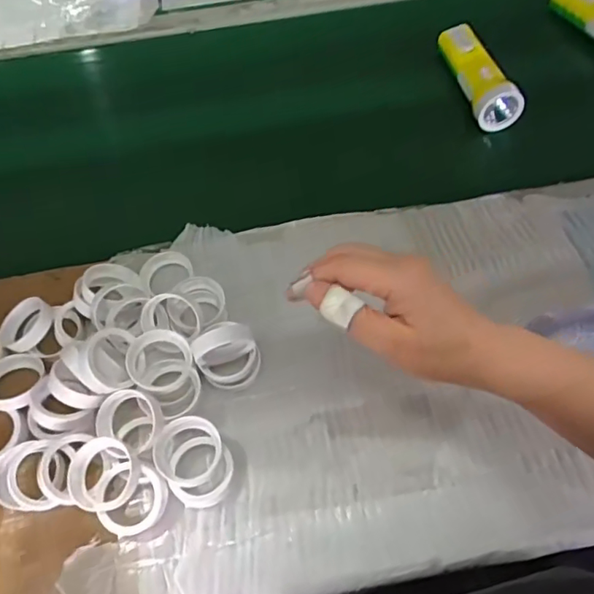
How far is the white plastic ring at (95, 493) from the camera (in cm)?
40.6
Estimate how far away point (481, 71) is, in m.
0.62
